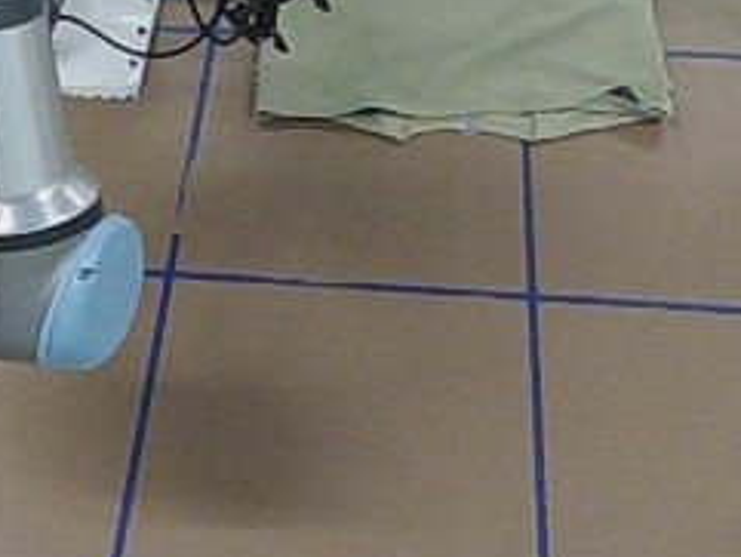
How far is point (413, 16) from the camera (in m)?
1.476
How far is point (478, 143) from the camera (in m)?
1.363
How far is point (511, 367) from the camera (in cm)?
118.3
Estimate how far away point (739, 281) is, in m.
1.254
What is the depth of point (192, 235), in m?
1.280
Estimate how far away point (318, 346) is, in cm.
119.4
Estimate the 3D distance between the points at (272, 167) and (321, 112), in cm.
10.2
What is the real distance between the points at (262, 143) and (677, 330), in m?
0.523
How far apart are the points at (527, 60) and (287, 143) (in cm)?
33.4
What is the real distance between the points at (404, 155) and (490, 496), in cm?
45.1
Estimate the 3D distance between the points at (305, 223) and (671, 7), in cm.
61.3
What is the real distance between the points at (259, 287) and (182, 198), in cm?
15.7
